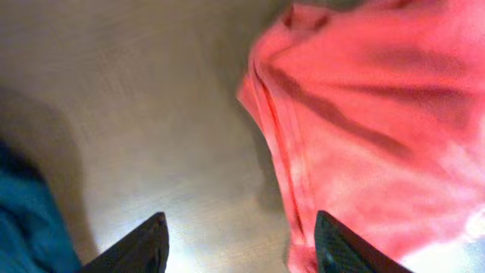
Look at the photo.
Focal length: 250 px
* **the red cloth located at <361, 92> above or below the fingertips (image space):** Above
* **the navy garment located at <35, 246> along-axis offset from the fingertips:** 7.7 cm
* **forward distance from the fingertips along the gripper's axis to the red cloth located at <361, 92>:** 14.6 cm
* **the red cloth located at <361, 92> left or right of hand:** Right
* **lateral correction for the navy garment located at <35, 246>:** Left
